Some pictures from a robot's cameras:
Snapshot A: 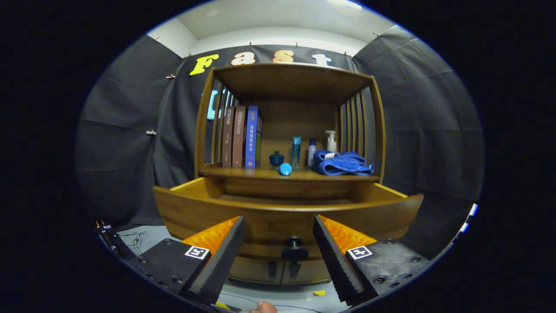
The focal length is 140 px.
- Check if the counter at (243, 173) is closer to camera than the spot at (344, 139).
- yes
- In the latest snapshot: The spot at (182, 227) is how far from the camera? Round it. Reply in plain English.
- It's 17 cm away.
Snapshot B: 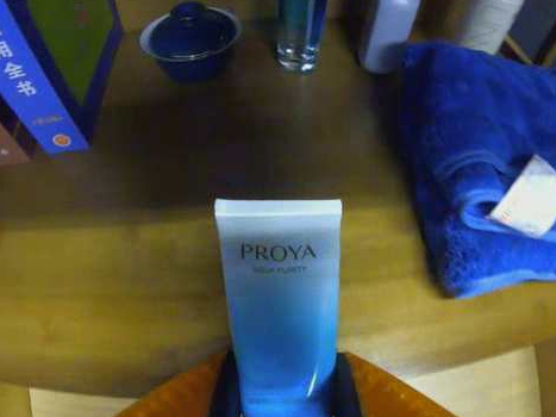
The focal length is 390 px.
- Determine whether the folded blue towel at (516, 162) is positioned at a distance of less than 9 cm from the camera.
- no
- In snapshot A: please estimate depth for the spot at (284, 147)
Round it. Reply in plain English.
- Estimated at 68 cm.
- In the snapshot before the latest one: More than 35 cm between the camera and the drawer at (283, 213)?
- no
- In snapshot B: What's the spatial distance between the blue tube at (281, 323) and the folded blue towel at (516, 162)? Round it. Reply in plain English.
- It comes to 15 cm.
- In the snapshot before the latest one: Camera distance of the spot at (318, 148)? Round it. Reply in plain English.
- Maybe 67 cm.
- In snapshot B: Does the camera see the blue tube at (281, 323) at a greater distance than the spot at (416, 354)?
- no
